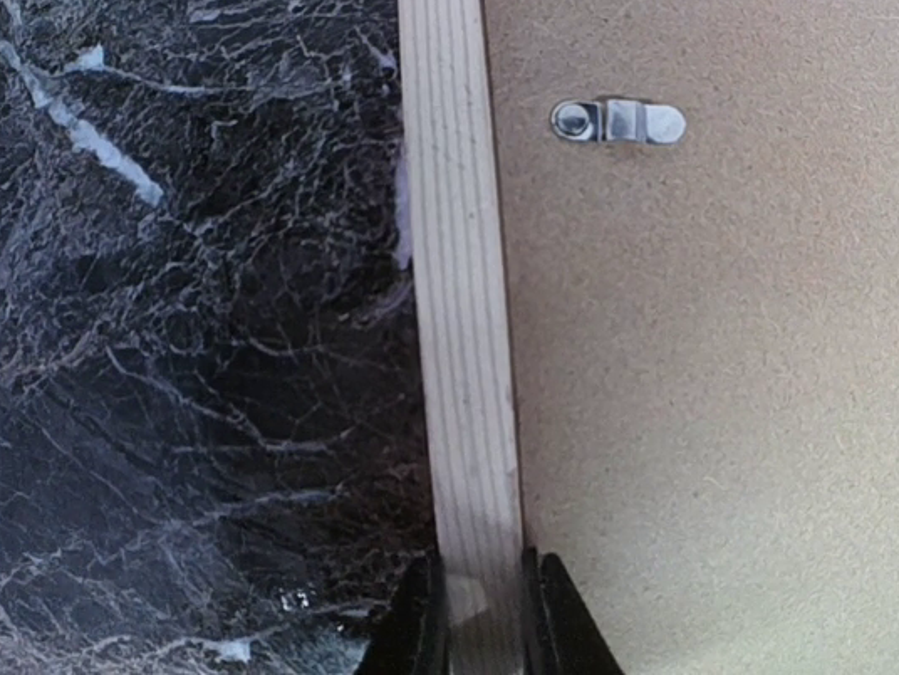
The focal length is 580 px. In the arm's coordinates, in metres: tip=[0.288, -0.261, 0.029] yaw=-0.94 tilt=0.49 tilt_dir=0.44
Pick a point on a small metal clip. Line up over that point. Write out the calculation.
Small metal clip: at (609, 120)
Spot straight below the gripper: (482, 559)
Offset right in the image ≈ 0.025 m
Offset up in the image ≈ 0.083 m
Image right, in the arm's axes = (cos(yaw), sin(yaw)) = (cos(-0.94), sin(-0.94)) = (0.590, -0.808)
Image up, in the arm's axes = (-sin(yaw), cos(yaw)) = (0.808, 0.590)
Move = offset right × image right + offset up × image up = 0.025 × (0.590, -0.808) + 0.083 × (0.808, 0.590) = (0.082, 0.029) m
New position = tip + move = (0.288, -0.261) + (0.082, 0.029) = (0.370, -0.232) m
Distance to move = √(0.082² + 0.029²) = 0.087 m
Already lined up (within 0.02 m)? 0.087 ≥ 0.02, so no
